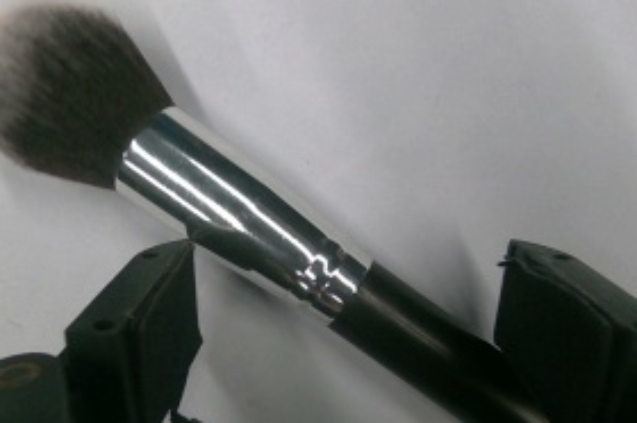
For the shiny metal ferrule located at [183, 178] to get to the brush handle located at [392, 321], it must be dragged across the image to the right.
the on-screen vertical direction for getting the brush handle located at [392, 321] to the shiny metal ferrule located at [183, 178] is up
